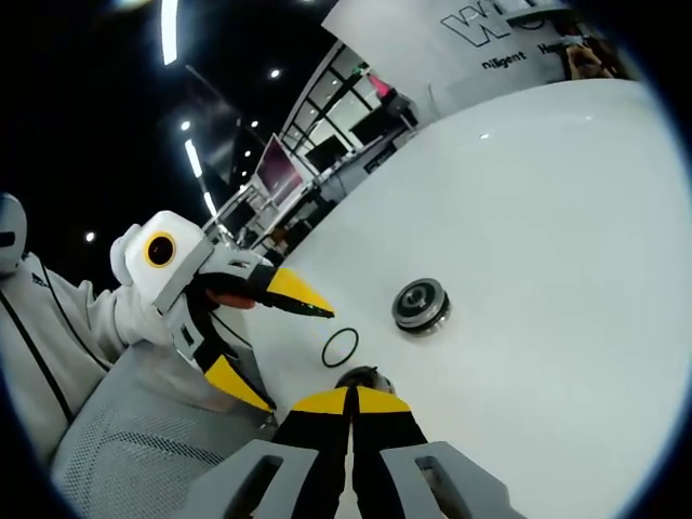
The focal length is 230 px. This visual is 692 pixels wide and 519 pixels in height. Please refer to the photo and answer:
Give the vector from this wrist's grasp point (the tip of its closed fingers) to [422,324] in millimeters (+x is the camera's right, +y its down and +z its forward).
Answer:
(45, -28, 20)

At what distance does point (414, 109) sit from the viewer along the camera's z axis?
1.870 metres

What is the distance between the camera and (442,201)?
0.277 m

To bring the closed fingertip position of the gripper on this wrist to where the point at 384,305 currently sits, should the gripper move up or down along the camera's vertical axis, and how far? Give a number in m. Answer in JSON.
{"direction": "up", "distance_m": 0.033}

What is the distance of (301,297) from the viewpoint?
141 mm

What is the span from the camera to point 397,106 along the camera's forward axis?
6.081 feet

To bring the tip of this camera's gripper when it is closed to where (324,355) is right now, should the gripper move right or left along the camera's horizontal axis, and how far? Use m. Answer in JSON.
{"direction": "left", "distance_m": 0.027}

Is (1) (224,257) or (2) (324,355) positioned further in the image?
(2) (324,355)

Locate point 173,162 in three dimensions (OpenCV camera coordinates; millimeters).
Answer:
(-2517, -1612, 2264)

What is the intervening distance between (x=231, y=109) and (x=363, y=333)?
699 millimetres

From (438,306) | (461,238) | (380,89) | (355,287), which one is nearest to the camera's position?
(438,306)

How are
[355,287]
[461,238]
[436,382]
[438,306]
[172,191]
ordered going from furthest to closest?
[172,191] > [355,287] > [461,238] > [438,306] > [436,382]

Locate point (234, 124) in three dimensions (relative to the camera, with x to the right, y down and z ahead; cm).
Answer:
(-34.7, -45.5, 51.8)

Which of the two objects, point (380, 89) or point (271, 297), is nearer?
point (271, 297)

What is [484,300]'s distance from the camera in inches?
5.39

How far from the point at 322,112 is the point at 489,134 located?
4.061 meters

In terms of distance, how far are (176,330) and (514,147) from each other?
47.1 cm

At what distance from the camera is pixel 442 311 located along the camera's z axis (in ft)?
0.473

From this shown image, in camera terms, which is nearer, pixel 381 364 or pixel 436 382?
pixel 436 382

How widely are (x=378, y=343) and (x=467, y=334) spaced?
0.073 metres

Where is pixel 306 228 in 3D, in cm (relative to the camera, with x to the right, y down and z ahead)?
(-66.7, -72.9, 352.0)

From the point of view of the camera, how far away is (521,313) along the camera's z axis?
109 mm

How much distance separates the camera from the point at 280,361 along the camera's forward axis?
10.19 inches

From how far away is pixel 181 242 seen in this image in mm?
145

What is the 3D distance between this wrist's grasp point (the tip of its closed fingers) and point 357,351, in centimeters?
6.2

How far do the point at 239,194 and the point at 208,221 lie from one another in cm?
99.9

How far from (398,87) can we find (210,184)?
375.7 centimetres
